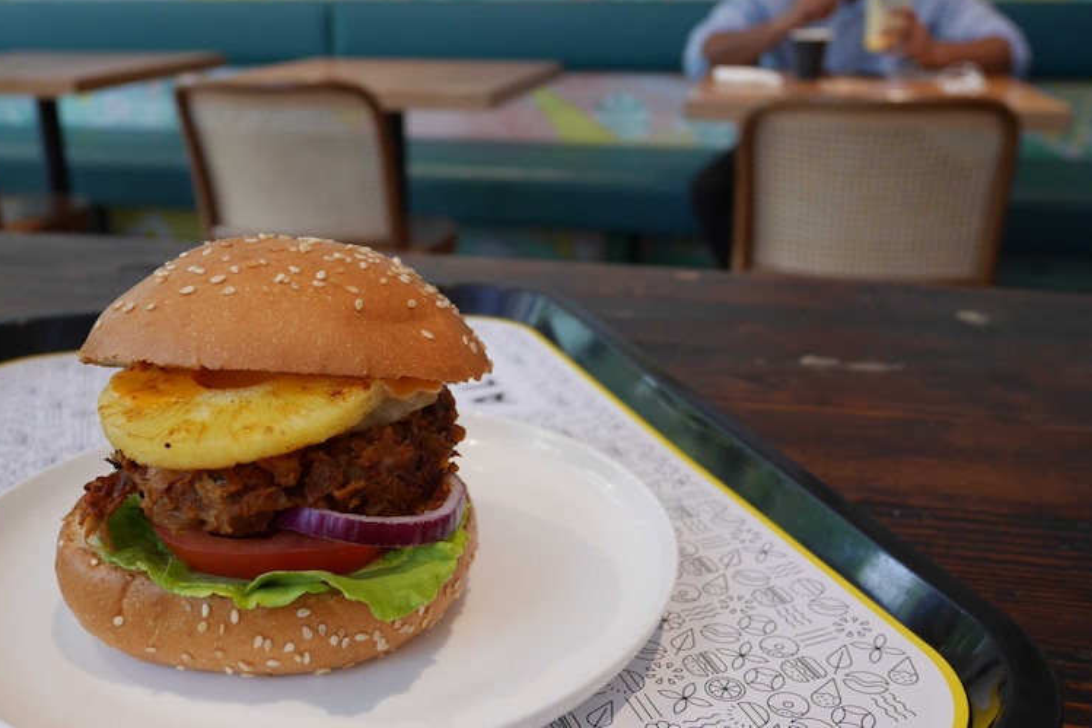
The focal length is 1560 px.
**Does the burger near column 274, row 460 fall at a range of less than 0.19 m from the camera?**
no

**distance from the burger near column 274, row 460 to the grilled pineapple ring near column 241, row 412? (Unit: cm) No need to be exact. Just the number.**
2

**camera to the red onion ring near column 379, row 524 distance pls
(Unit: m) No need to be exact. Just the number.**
0.44

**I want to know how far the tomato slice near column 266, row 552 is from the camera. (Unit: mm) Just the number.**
430

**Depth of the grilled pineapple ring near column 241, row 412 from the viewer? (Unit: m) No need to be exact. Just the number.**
0.42

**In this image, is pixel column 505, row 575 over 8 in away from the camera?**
yes

